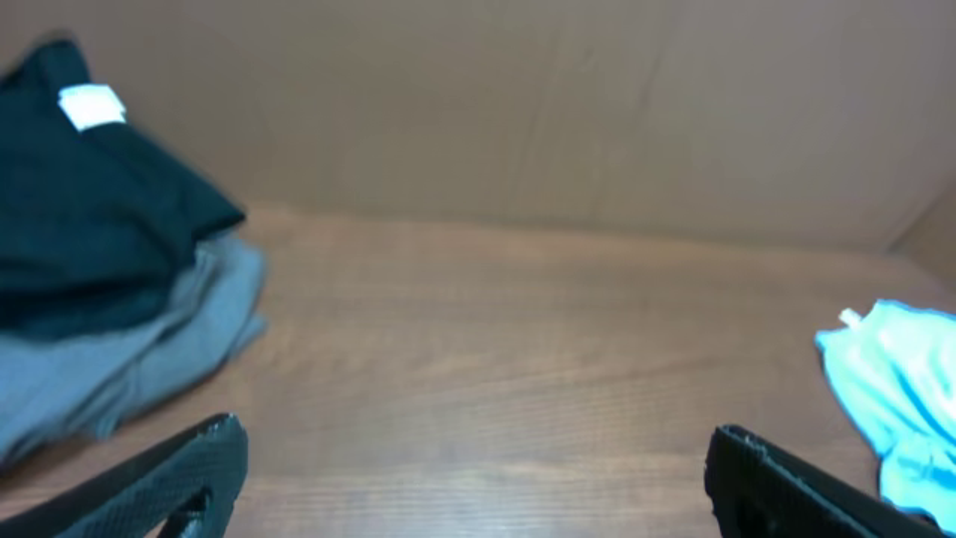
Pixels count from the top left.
I need to move sideways to line up with the fabric at (81, 381), and the move is 0.27m to the left.
For the fingertips to be even with the small white tag at (91, 105), the arm must advance 0.32m.
Looking through the wrist camera, the vertical separation between the gripper's forward line and the small white tag at (91, 105) is 0.02m up.
